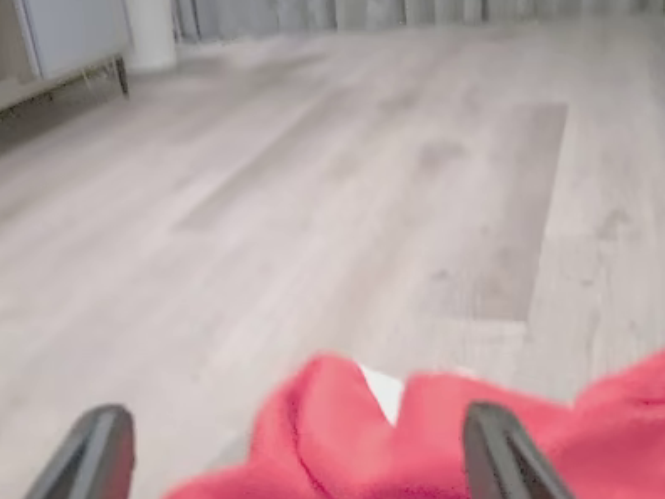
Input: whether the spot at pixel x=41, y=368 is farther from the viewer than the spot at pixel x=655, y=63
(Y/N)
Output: N
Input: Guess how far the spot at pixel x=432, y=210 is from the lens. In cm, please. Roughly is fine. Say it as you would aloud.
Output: one hundred sixty-three centimetres
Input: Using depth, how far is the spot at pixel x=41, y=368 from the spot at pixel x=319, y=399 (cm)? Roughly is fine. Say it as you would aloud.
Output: one hundred ten centimetres
